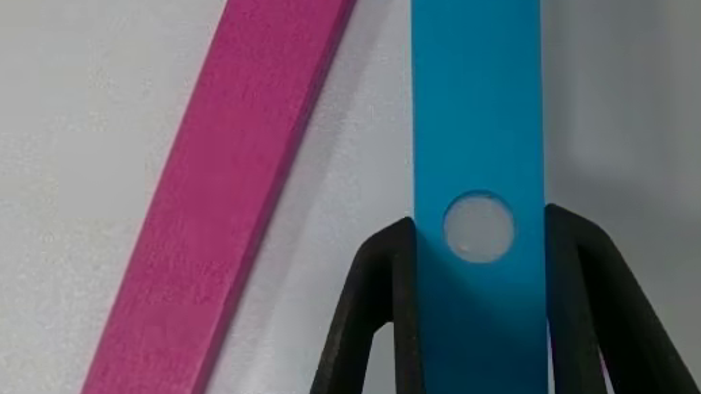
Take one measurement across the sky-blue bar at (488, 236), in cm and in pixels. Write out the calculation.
Actual size ≈ 1.8 cm
Endpoints: (419, 238), (543, 235)
Size in pixels = √((543 - 419)² + (238 - 235)²) = 124 px
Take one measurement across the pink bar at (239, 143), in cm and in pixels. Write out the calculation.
Actual size ≈ 1.9 cm
Endpoints: (181, 121), (291, 163)
Size in pixels = √((291 - 181)² + (163 - 121)²) = 118 px
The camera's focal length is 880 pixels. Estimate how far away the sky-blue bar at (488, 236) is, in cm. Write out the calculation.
Distance = focal length × actual size / size in pixels = 880 × 1.8 / 124 = 12.8 cm
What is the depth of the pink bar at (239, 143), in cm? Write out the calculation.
Distance = focal length × actual size / size in pixels = 880 × 1.9 / 118 = 14.2 cm
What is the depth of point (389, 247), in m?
0.12
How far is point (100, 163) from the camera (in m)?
0.15
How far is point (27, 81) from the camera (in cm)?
15.1
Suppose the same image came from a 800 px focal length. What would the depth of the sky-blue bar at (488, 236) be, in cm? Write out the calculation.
Distance = focal length × actual size / size in pixels = 800 × 1.8 / 124 = 11.6 cm
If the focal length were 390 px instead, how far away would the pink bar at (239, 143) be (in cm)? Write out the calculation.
Distance = focal length × actual size / size in pixels = 390 × 1.9 / 118 = 6.3 cm
